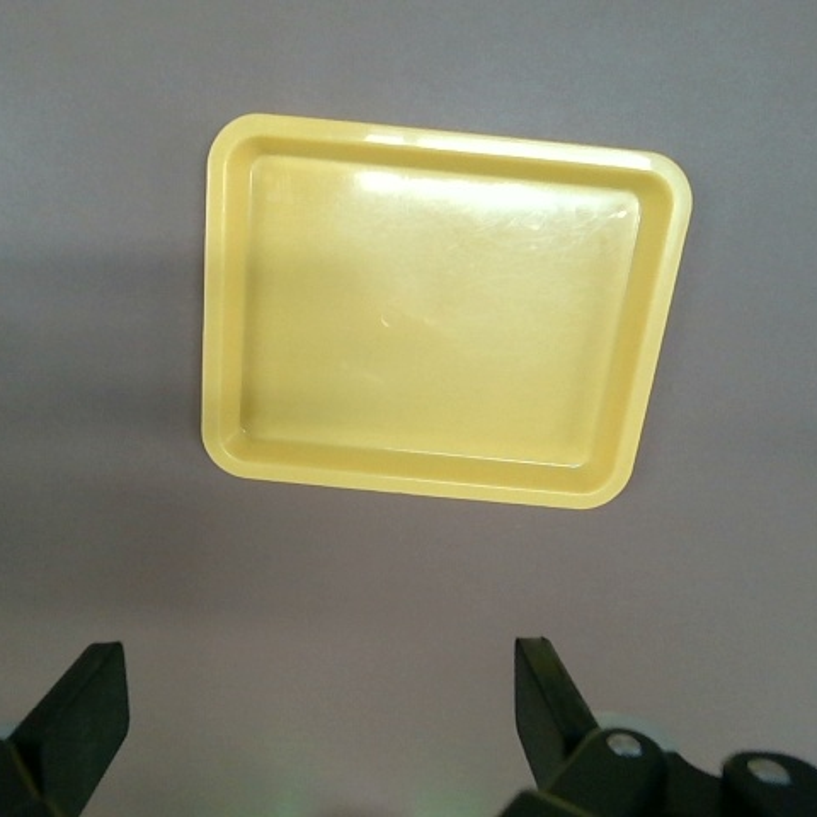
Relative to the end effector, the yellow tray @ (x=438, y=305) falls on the right.
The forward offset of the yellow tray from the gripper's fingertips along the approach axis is 346 millimeters.
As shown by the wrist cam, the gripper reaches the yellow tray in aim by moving up.
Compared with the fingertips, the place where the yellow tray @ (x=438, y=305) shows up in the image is higher.
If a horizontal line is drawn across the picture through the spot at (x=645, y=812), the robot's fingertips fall above it.
